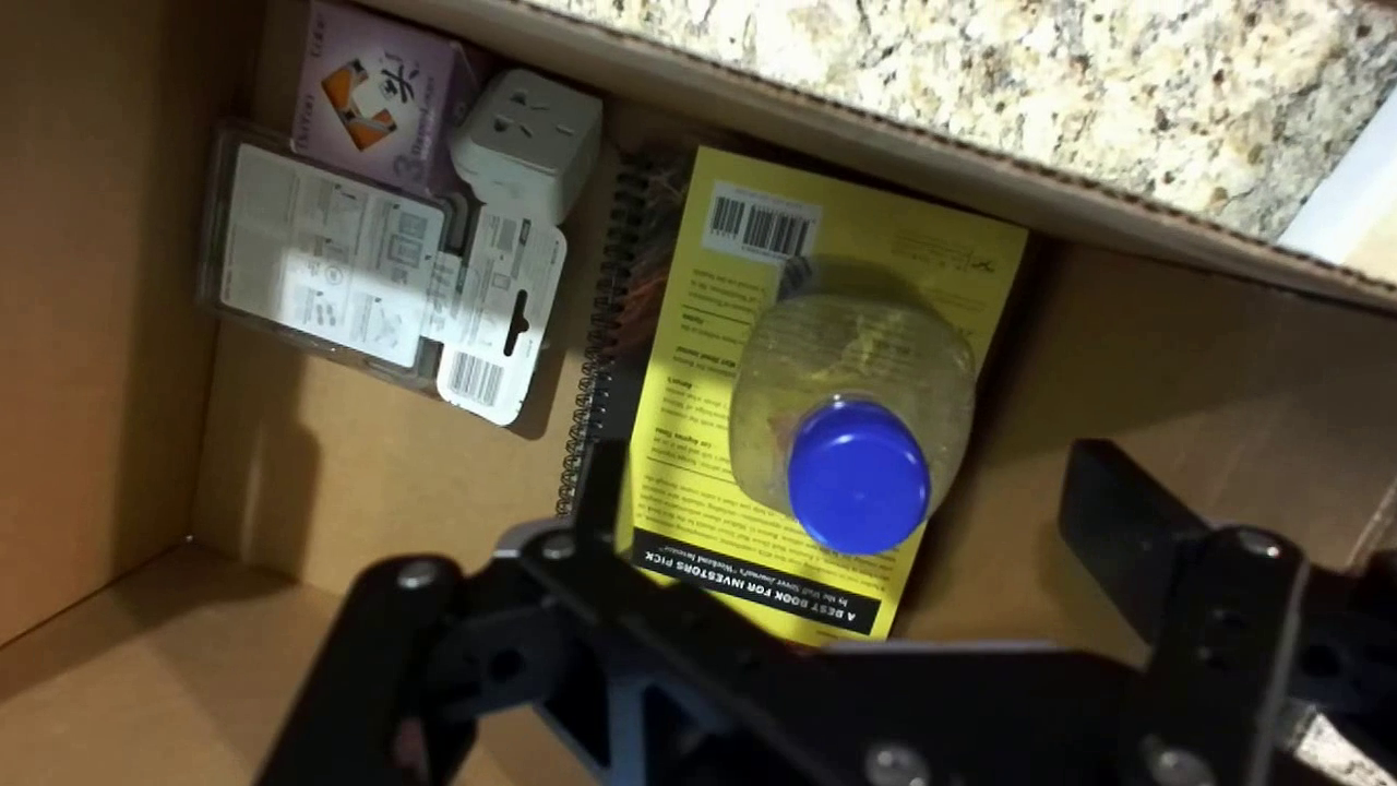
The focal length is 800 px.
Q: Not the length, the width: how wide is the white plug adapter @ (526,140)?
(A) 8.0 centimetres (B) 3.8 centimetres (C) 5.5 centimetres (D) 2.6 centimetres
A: C
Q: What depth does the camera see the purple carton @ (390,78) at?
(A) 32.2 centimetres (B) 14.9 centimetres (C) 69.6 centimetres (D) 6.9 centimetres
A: A
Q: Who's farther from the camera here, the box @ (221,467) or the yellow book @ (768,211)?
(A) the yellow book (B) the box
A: B
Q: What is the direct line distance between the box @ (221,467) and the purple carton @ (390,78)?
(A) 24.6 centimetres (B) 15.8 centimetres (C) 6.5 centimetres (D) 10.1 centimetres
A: A
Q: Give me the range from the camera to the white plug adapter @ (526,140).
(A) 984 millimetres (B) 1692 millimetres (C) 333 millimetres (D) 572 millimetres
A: C
